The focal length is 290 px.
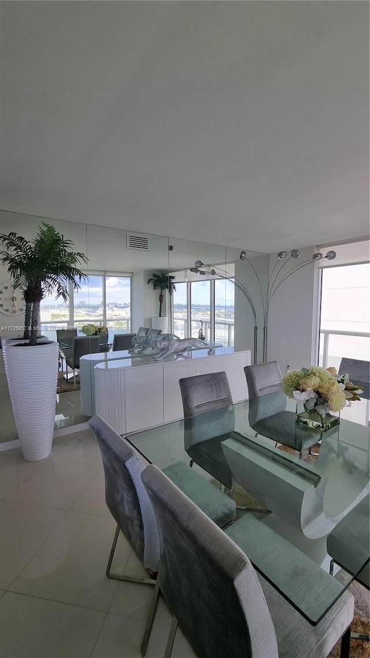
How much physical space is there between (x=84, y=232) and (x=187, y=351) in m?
2.09

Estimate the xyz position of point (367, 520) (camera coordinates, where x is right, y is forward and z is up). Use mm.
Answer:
(913, 1437, -957)

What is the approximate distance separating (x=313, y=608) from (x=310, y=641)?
9 centimetres

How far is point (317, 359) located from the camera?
5.00 metres

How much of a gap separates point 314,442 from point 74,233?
3.27 metres

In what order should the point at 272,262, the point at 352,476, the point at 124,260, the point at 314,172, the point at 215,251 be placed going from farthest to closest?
1. the point at 272,262
2. the point at 215,251
3. the point at 124,260
4. the point at 314,172
5. the point at 352,476

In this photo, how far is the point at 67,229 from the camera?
3.34 metres

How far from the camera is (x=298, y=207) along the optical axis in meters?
2.93

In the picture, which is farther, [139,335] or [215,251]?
[215,251]

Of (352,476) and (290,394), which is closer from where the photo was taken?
(352,476)

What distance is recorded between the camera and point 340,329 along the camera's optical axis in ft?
15.3

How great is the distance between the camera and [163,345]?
4031 millimetres

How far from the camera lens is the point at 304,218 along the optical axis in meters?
3.29

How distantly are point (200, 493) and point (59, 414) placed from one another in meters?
2.50

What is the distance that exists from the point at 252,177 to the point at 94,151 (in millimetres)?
1172

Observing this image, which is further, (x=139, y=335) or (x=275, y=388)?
(x=139, y=335)

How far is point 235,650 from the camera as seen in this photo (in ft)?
2.52

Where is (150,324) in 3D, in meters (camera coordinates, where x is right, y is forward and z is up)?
(-0.48, 4.02, 0.07)

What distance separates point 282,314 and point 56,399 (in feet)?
13.5

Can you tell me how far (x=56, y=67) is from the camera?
1180 mm

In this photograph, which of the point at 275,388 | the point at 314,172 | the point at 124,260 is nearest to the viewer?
the point at 314,172

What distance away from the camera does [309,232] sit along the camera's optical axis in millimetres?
3990

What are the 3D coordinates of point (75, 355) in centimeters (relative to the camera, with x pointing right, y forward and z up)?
(-136, 355, -33)
